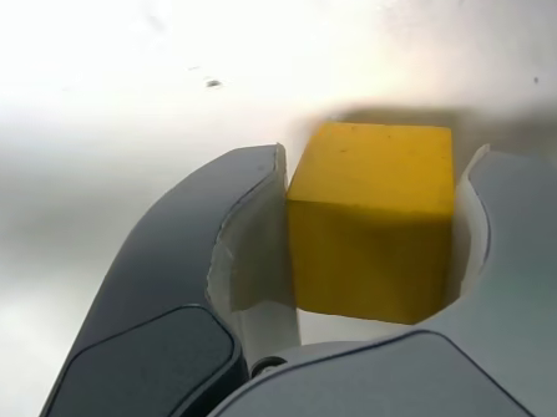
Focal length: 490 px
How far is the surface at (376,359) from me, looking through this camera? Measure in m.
about 0.061 metres

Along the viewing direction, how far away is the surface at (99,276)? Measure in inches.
about 10.5 inches

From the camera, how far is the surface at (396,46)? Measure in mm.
about 157 millimetres

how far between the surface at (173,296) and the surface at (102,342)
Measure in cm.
about 1.2 centimetres

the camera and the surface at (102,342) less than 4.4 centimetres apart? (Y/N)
N

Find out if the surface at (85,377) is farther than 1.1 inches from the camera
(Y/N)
Y

